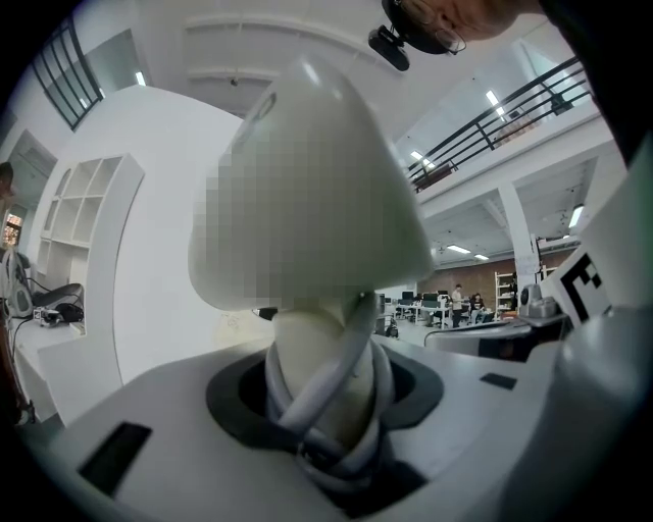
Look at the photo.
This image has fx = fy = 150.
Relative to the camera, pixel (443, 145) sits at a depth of 217.1 cm.
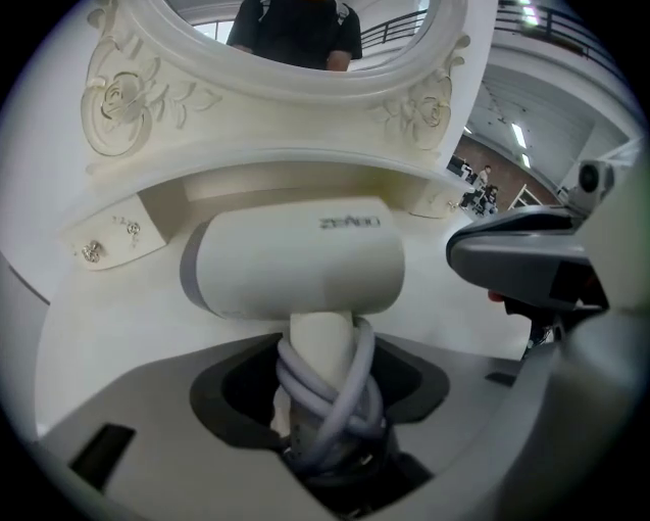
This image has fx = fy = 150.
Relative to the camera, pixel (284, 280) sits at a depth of 6.1 cm.
